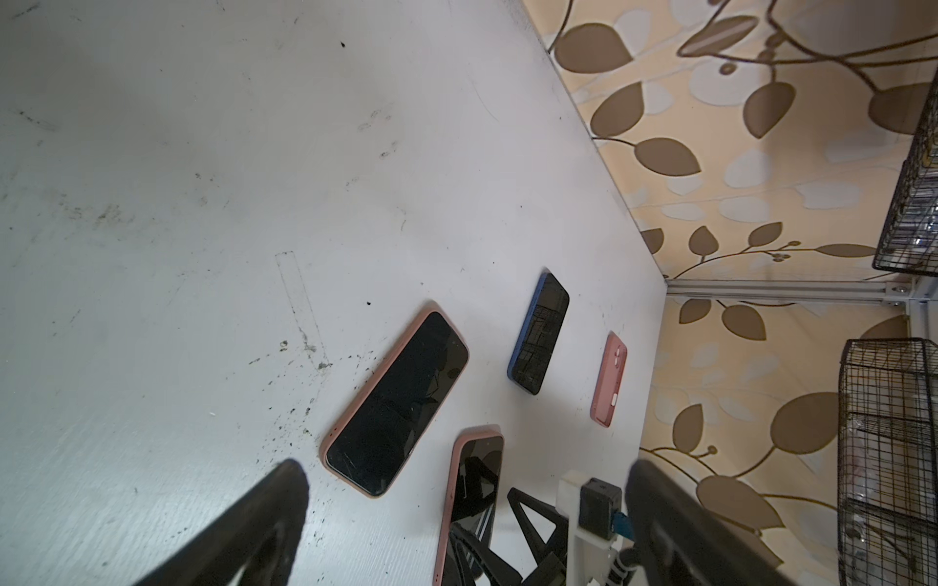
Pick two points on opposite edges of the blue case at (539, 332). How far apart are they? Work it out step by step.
Real span ≈ 14.7 cm
Opposite edges: (521, 387), (557, 280)
Span in the image = √((557 - 521)² + (387 - 280)²) = 113 px
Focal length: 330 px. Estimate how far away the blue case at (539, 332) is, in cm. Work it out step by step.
Distance = focal length · real span / span in the image = 330 · 14.7 / 113 = 42.9 cm
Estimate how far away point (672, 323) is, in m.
0.876
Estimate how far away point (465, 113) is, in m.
0.342
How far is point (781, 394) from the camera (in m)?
0.684
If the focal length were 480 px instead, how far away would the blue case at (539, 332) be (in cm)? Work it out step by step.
Distance = focal length · real span / span in the image = 480 · 14.7 / 113 = 62.4 cm
